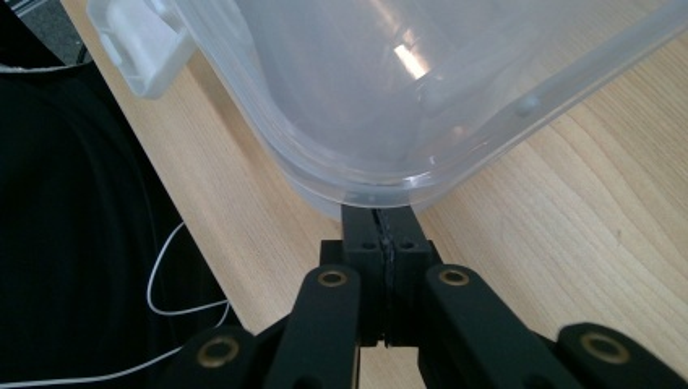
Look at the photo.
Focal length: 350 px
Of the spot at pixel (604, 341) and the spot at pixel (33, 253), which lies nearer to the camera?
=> the spot at pixel (604, 341)
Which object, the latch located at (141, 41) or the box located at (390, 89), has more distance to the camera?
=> the box
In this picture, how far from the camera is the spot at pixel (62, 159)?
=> 248 mm
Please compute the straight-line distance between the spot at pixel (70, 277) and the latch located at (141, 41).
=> 145 mm
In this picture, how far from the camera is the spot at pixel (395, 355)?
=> 205 mm
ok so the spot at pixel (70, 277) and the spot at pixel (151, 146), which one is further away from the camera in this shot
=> the spot at pixel (151, 146)
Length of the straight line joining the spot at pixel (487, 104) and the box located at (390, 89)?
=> 64 mm
